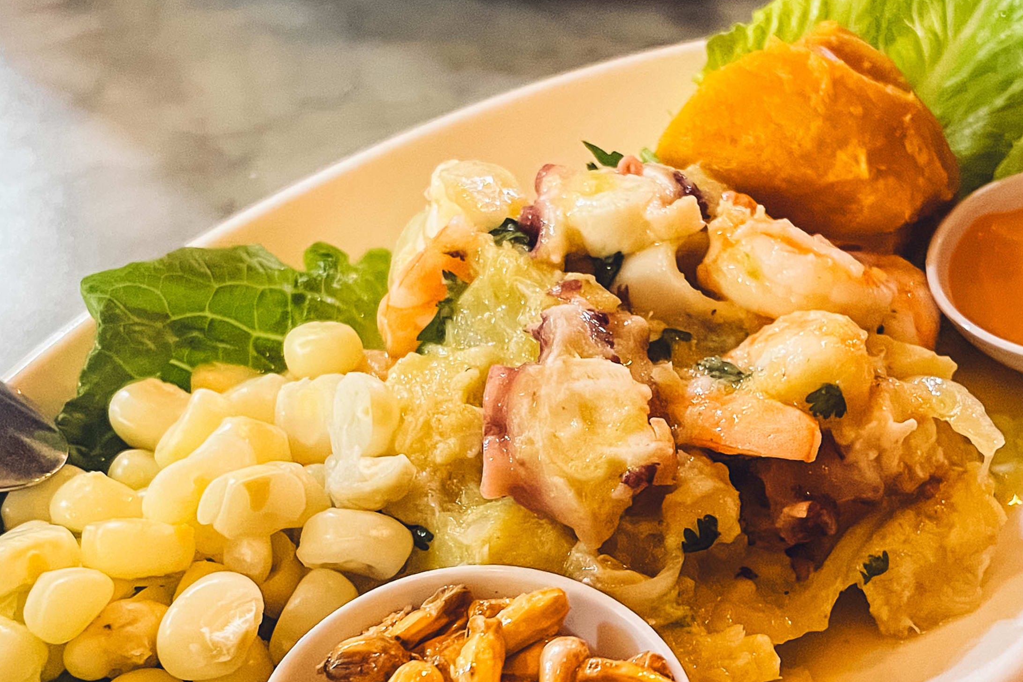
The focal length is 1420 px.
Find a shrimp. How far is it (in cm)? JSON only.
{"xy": [811, 275], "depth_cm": 26.8}
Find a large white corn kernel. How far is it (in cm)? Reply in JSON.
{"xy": [14, 560], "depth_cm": 25.3}
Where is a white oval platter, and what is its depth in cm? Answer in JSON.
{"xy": [869, 673], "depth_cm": 25.5}
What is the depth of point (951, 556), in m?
0.260
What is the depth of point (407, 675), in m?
0.224
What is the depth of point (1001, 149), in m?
0.330
